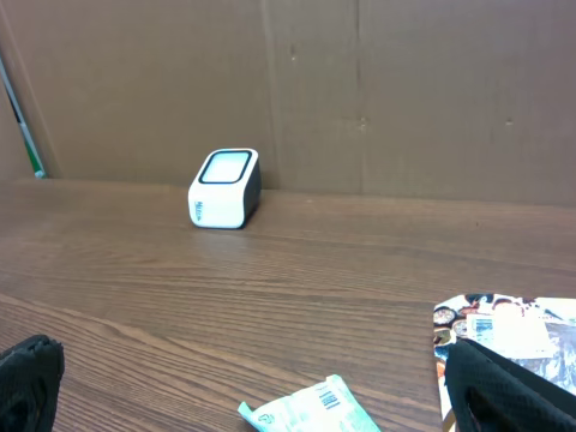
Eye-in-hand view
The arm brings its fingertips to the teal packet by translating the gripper 4.1 centimeters to the right, 16.1 centimeters down and 11.5 centimeters forward.
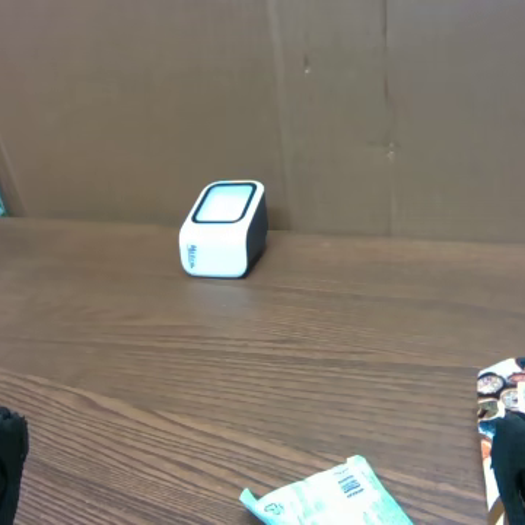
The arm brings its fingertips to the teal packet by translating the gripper 4.1 centimeters to the right, 16.1 centimeters down and 11.5 centimeters forward.
